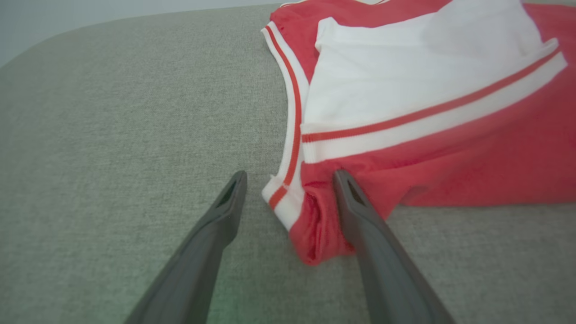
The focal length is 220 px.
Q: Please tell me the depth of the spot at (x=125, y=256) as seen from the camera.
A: ~3.7 in.
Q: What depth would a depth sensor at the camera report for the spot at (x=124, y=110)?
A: ~5.6 in.
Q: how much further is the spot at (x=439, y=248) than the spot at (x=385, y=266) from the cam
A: ~1.1 in.
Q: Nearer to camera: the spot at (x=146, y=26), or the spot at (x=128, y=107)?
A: The spot at (x=128, y=107).
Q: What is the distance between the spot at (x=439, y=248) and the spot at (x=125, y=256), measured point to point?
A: ~5.4 in.
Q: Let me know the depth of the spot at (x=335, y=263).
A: ~3.6 in.
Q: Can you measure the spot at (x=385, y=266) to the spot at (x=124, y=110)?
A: ~6.9 in.
